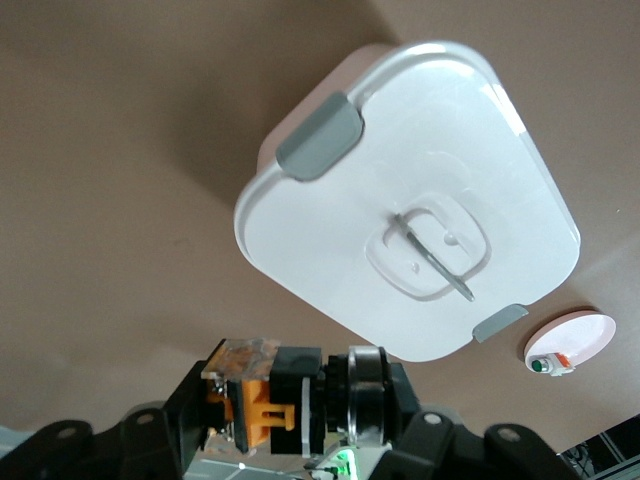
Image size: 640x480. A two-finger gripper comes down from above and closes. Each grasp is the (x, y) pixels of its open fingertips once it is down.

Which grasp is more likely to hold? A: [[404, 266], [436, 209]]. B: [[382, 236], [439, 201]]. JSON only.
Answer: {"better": "A", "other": "slips"}

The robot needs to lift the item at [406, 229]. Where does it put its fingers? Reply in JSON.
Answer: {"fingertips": [[421, 266], [448, 247]]}

